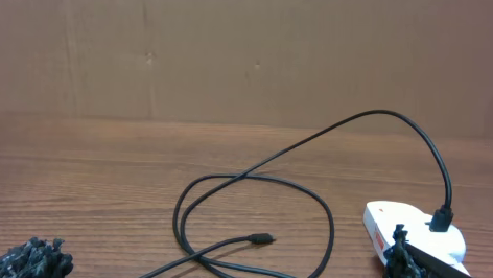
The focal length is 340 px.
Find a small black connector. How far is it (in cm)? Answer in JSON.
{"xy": [442, 217], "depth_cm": 28.9}
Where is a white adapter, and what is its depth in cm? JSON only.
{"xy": [386, 213], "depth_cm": 35.5}
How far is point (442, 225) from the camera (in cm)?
29.1
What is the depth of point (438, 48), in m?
0.560
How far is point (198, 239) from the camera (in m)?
0.361
